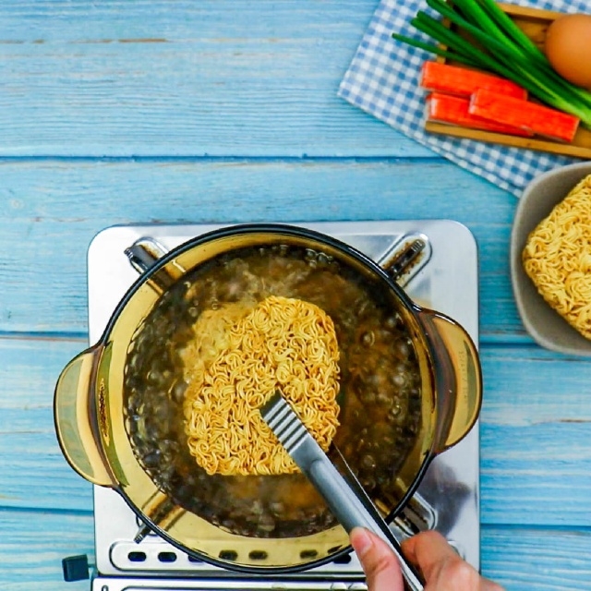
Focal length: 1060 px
Would you say the portable gas stove at (440, 480) lies more than 400 mm from where the camera is?
yep
Which of the black pot rim at (296, 234) and the crab stick at (465, 80) is the camera farther from? Reply in plain English.
The crab stick is deeper.
Any idea how far point (96, 357) is from the portable gas stove at (440, 480) (mm)? Reply in plain English.
About 273 mm, straight-line.
Estimate the distance between the camera and the dried noodle at (255, 379). [mm] Reply in plain English.
About 741 mm from the camera.
what depth is point (103, 242) at
[mm] Reply in plain English.
Somewhere near 787 mm.
Let me know the depth of the amber glass pot at (265, 509). [mm] Reply in plain English.
Maybe 727 mm.
